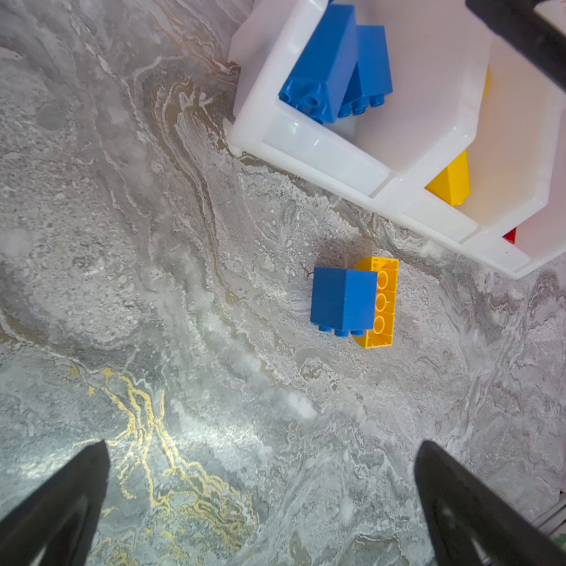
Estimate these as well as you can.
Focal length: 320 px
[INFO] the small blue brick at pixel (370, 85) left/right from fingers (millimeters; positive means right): 69
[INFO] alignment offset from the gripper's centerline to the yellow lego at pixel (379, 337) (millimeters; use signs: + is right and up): (92, -61)
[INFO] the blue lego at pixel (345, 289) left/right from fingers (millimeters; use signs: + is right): 55
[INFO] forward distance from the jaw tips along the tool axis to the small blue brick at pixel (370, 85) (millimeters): 167
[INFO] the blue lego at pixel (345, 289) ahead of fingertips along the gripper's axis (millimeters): 119
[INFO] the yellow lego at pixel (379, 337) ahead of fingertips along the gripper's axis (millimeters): 138
